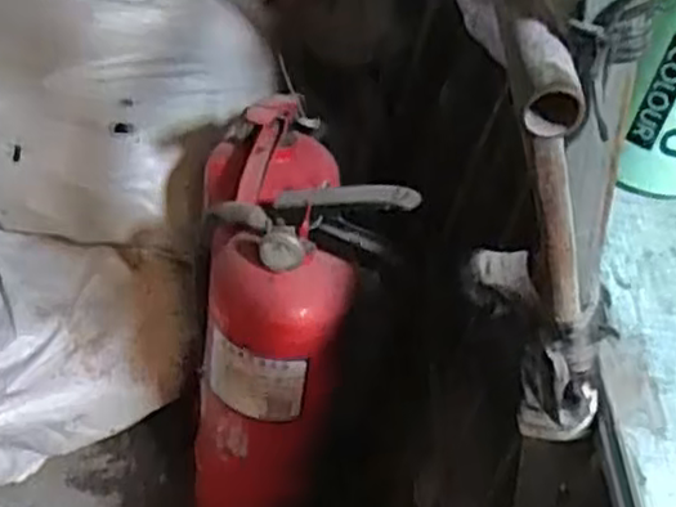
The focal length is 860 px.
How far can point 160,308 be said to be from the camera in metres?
0.96

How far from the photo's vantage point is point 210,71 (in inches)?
36.25

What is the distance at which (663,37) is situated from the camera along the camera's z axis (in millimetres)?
457

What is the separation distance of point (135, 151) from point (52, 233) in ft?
0.48

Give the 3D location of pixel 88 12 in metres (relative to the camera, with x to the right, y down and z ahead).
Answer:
(-0.257, -0.248, 0.862)

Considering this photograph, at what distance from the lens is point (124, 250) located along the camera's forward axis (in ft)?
3.19

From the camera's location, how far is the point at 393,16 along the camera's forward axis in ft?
3.45

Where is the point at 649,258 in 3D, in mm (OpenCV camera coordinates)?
(161, 2, 472)

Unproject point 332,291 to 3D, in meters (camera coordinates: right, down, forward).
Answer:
(-0.006, 0.032, 0.730)

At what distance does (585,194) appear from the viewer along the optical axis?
0.34 metres

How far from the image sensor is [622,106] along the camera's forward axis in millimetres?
321

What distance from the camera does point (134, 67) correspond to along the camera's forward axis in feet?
2.90

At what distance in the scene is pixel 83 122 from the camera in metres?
0.87

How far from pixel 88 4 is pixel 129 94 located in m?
0.10

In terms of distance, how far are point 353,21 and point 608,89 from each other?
0.80 metres

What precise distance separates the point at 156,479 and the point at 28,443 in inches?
5.88

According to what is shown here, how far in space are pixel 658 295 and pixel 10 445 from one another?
2.334 ft

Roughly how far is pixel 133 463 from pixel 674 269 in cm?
68.7
